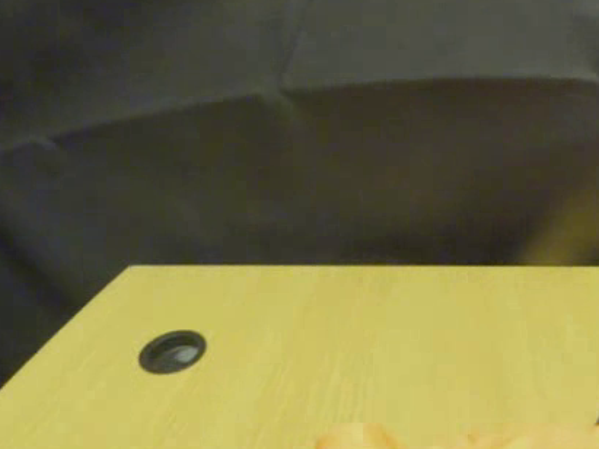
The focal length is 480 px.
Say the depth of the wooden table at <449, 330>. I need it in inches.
12.3 inches
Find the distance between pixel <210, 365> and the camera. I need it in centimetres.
31.5 centimetres
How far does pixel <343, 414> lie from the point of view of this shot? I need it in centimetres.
24.8 centimetres
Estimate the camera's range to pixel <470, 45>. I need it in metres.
0.381 metres
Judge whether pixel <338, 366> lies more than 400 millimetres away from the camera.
nope
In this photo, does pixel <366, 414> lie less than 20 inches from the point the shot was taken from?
yep
